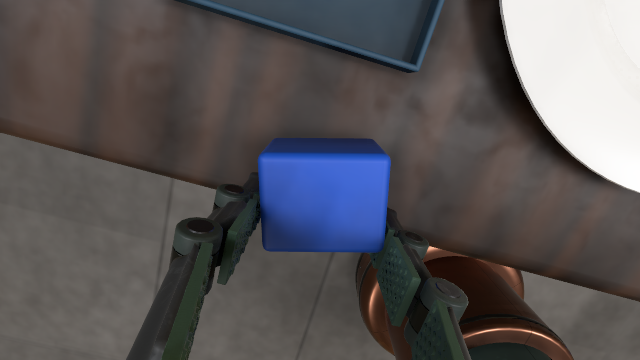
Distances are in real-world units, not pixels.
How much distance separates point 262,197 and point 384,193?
0.182 feet

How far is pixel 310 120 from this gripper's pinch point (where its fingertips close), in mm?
57

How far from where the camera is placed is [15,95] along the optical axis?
0.169 meters

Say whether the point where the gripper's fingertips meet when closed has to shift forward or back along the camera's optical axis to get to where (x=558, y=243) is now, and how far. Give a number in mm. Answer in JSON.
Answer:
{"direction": "forward", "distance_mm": 27}

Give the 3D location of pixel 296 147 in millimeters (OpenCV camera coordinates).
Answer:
(-11, -16, 145)

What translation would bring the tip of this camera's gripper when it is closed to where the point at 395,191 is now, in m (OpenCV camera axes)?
(0.046, -0.016, 0.016)

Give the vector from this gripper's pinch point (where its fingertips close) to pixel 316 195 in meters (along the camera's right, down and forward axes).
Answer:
(-0.001, -0.016, -0.031)

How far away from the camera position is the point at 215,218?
120mm

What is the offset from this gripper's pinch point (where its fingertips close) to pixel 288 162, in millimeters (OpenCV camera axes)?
(-13, -31, -35)

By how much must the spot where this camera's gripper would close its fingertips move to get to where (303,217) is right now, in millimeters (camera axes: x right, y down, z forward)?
(-7, -6, -27)

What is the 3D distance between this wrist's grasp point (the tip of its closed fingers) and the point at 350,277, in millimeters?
1032

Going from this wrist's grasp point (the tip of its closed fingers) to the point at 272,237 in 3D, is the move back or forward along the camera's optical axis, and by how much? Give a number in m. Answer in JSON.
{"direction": "back", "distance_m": 0.024}

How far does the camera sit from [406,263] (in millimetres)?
127

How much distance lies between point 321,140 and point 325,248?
57 millimetres

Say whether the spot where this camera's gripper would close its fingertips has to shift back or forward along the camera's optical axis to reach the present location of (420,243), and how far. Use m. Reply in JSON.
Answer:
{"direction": "back", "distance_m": 0.021}

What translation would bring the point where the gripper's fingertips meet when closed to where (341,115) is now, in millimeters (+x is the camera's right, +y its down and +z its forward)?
(12, -60, 3)

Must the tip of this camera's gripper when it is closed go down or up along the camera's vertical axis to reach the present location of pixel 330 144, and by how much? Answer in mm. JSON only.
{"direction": "up", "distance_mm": 41}

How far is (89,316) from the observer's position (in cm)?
119.5

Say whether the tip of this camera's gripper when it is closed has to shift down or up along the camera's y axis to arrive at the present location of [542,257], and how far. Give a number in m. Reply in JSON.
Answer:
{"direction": "down", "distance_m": 0.027}

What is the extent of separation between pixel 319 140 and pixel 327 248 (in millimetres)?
57
